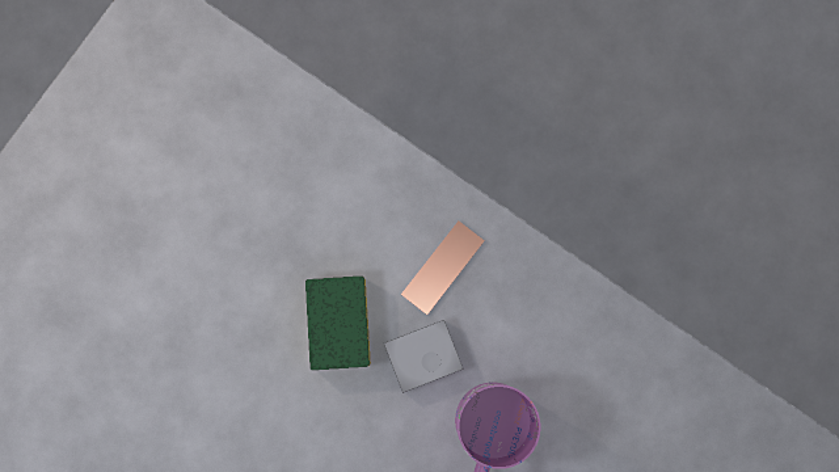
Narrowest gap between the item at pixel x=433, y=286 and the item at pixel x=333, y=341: 1.4 inches
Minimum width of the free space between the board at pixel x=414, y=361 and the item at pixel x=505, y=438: 0.9 inches
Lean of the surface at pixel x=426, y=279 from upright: 90 degrees
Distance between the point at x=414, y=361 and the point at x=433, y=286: 3.1 inches
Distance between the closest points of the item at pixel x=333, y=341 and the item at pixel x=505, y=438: 3.9 inches
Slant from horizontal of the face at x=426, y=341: 0 degrees
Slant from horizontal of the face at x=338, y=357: 0 degrees
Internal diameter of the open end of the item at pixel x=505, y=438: 2.9 inches
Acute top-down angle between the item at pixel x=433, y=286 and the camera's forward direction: 39 degrees
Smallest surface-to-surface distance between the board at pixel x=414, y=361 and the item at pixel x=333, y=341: 0.6 inches
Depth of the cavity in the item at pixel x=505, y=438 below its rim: 3.0 inches
